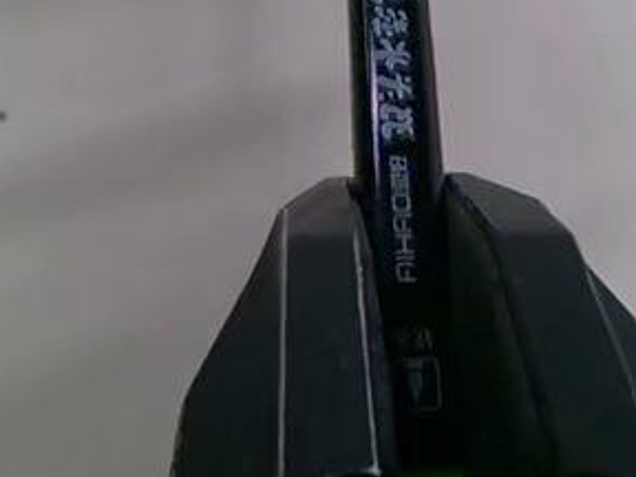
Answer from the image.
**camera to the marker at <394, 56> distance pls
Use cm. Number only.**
9.3

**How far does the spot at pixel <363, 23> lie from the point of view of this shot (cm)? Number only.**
9.4

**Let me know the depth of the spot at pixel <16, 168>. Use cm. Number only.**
15.6

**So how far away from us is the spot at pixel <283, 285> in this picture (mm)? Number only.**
71

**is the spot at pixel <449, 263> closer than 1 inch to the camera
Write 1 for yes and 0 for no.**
0

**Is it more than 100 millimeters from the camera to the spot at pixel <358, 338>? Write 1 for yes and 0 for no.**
0

